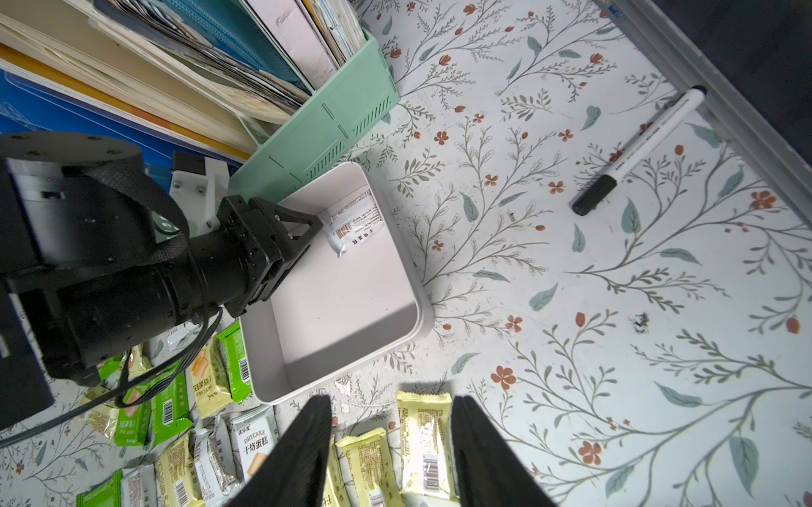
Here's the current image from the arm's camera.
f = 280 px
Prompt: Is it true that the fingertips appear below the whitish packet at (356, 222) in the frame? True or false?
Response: True

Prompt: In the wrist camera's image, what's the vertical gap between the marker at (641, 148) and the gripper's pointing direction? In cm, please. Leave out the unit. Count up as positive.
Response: 4.8

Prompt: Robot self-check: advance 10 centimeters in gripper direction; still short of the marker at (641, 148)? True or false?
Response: True

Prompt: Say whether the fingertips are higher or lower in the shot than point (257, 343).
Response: Lower

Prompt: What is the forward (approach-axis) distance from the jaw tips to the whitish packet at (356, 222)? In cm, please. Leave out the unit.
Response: 24.8

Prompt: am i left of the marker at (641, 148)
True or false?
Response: True

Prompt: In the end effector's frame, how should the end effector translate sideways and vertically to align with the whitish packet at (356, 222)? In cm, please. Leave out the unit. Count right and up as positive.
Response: (-4.6, -3.6)

